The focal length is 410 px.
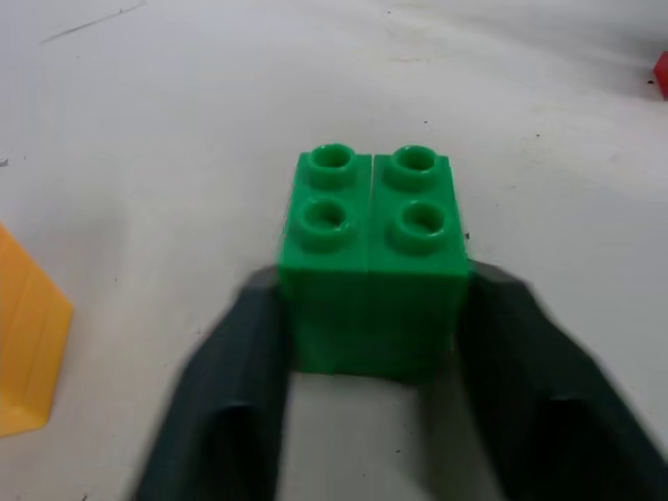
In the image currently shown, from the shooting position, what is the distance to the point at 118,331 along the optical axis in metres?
0.097

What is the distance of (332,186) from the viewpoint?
8.4 cm

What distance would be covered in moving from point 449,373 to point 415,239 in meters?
0.035

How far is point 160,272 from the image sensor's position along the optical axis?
10.8 centimetres

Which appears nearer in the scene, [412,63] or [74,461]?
[74,461]

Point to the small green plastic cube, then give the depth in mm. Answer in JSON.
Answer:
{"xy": [373, 273], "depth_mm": 72}

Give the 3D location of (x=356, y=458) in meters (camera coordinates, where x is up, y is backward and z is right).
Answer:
(-0.040, -0.079, 0.004)

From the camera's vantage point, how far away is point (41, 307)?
8.7 centimetres

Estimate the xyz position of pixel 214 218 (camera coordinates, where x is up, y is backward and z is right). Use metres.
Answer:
(0.010, -0.121, -0.035)

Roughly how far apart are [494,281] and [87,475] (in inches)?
3.47

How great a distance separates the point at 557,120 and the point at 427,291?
0.402 feet

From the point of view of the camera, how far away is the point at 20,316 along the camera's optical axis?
0.079m

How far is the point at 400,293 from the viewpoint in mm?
75

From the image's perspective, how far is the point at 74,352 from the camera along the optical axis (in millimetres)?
93

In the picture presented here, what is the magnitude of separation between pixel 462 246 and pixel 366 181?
0.024 meters

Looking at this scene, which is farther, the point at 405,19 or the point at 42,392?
the point at 405,19

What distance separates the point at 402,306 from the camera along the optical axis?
0.253 feet

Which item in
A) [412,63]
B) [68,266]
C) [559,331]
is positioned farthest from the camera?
[412,63]
